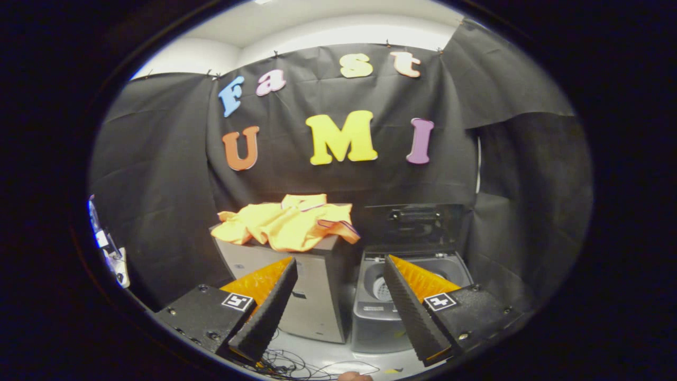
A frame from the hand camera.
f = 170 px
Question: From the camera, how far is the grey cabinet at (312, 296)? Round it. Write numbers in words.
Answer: Sixteen inches.

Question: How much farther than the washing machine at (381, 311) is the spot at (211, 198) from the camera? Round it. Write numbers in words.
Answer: Twenty-five inches.

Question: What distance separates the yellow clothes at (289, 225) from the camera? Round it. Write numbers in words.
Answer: Seventeen inches.

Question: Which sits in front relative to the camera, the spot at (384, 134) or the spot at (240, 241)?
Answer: The spot at (240, 241).

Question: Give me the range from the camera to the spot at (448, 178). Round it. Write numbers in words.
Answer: Thirty-two inches.

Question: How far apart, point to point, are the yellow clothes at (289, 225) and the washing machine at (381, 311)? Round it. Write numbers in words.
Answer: Fifteen inches.

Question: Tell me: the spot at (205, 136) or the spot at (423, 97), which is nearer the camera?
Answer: The spot at (423, 97).

